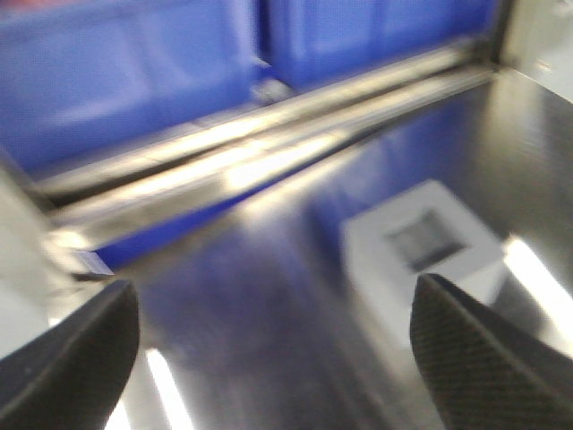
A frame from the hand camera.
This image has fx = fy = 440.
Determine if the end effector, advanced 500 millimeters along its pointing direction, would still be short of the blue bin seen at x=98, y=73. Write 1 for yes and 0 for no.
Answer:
0
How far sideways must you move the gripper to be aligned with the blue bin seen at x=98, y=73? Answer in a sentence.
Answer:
The off-center distance of the blue bin seen at x=98, y=73 from the gripper centerline is 175 millimeters to the left.
